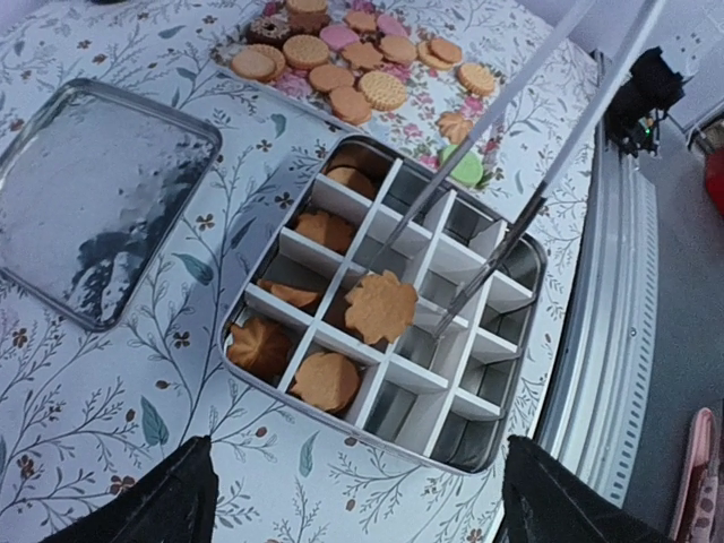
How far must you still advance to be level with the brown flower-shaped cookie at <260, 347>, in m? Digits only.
0.121
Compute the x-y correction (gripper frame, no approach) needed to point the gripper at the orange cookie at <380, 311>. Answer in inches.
right: 0.5; down: 1.2
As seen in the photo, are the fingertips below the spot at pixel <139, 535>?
no
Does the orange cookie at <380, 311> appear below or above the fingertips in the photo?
above
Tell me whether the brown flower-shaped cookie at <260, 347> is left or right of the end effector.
left
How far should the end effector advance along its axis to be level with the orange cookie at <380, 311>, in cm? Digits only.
12.4
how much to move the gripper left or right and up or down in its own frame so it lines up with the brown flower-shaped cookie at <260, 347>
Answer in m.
left: 0.060; down: 0.055
